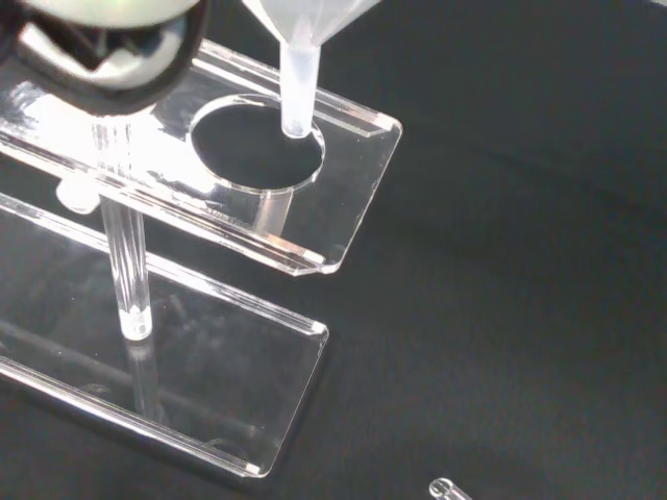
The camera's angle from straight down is 37°.
